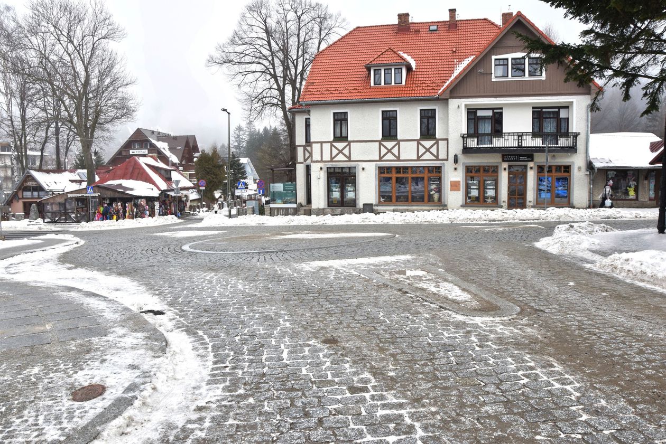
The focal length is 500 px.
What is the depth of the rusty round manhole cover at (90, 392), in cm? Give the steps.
Opposite edges: (71, 397), (105, 387)
Real size ≈ 31.4 cm
Apparent size = √((105 − 71)² + (397 − 387)²) = 35 px
Distance from the camera = focal length × real size / apparent size = 500 × 31.4 / 35 = 448.6 cm
